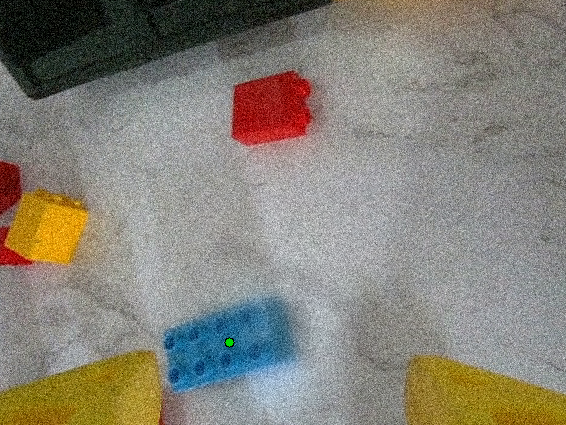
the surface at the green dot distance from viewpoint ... 0.22 meters
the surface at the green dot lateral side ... Left
